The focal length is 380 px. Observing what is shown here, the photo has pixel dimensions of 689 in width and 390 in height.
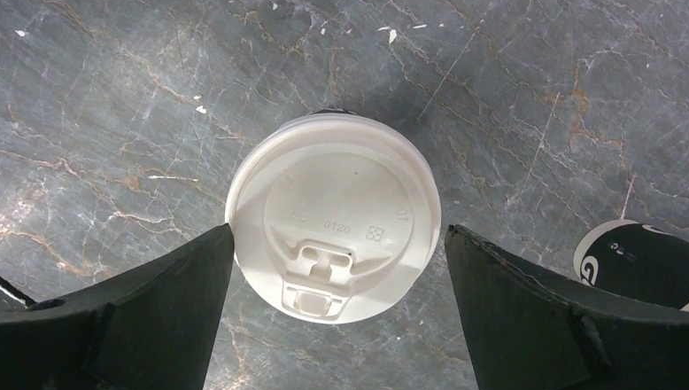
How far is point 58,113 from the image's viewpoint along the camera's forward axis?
0.243 meters

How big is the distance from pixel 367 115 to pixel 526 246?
160 millimetres

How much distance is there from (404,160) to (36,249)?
28.9cm

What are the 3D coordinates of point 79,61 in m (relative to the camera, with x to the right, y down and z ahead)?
(-0.163, -0.082, 0.231)

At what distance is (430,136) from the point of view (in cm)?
25.7

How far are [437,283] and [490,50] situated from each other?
0.567 feet

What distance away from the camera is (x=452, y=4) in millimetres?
227

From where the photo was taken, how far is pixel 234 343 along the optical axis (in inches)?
12.53

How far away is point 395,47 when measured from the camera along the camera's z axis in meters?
0.235

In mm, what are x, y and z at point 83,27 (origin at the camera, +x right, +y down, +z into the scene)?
(-155, -100, 224)

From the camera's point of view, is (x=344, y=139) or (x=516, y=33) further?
(x=516, y=33)

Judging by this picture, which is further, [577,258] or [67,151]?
[577,258]

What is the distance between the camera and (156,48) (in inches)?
9.06

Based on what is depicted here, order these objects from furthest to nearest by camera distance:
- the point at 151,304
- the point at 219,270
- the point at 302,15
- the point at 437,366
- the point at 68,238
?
1. the point at 437,366
2. the point at 68,238
3. the point at 302,15
4. the point at 219,270
5. the point at 151,304

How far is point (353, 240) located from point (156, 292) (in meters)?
0.080

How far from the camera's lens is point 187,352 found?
0.342 ft

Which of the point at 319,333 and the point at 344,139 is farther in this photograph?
the point at 319,333

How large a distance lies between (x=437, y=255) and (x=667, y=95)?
18.7 centimetres

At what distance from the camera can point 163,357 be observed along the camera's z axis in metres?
0.091

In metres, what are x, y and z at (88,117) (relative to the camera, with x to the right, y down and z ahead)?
(-0.166, -0.050, 0.244)

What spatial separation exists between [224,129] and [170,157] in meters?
0.042

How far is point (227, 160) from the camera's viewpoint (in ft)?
0.849

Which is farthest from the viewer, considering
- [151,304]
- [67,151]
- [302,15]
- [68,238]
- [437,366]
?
[437,366]
